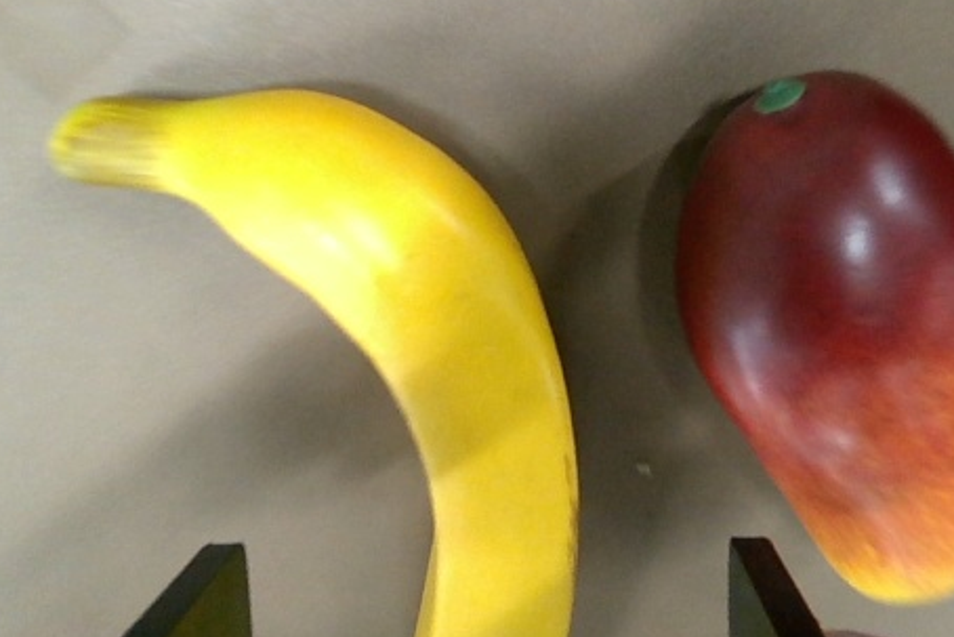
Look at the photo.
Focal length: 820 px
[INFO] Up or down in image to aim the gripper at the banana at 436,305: up
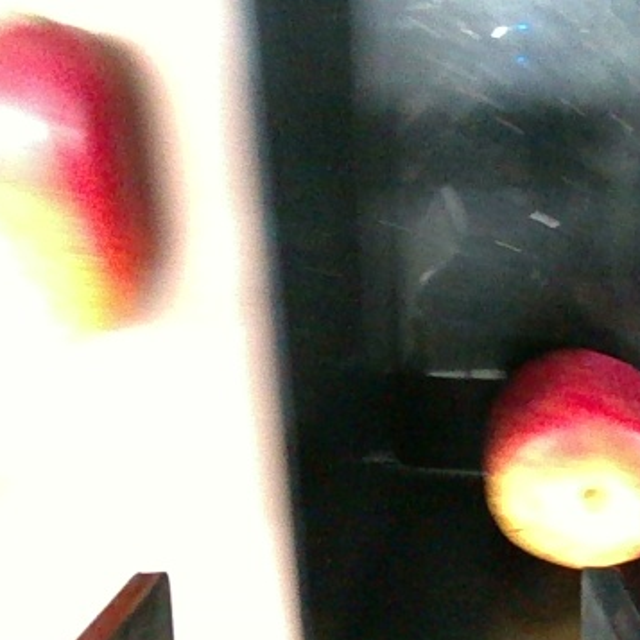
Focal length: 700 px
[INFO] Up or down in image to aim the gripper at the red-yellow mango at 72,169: up
